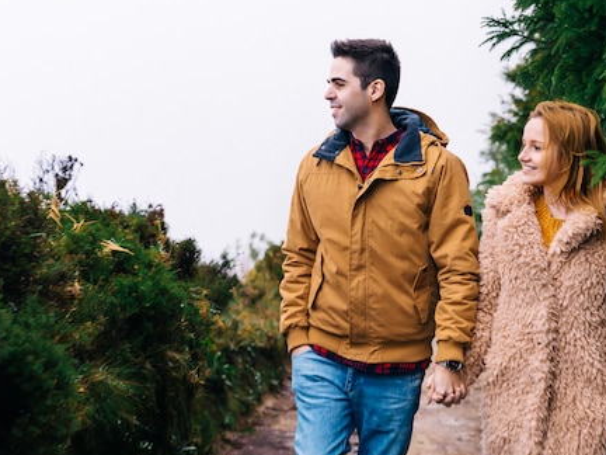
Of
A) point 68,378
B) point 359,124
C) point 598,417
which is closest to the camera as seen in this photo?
point 68,378

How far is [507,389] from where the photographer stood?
3.61 m

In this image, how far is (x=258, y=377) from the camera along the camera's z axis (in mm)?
8823

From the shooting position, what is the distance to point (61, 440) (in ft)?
9.39

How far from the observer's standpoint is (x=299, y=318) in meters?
4.00

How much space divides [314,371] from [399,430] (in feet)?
1.38

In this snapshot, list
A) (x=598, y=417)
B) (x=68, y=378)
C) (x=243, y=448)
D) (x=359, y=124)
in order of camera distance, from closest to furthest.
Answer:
(x=68, y=378) < (x=598, y=417) < (x=359, y=124) < (x=243, y=448)

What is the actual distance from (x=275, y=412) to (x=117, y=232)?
14.5ft

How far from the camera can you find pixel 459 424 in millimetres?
8128

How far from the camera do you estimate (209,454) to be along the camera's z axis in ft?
19.1

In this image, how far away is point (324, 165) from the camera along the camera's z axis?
4079 mm

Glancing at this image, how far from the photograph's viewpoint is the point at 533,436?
3501 millimetres

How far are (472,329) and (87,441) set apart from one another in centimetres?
157

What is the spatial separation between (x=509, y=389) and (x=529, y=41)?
1.98 meters

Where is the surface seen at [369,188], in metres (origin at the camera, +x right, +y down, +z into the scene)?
(0.27, -0.16, 3.89)

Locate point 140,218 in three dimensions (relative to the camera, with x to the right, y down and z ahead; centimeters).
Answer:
(-92, -5, 538)

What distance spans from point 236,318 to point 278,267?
3.43 m

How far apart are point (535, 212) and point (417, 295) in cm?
58

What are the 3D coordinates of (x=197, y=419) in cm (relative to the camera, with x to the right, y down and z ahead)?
(-61, 110, 545)

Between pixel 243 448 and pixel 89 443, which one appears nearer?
pixel 89 443

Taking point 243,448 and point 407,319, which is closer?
point 407,319

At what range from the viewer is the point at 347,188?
3.96 m

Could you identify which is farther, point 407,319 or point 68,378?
point 407,319
